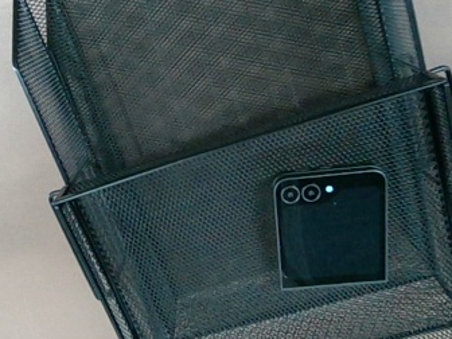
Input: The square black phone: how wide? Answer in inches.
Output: 2.7
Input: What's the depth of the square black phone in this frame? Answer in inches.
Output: 13.2
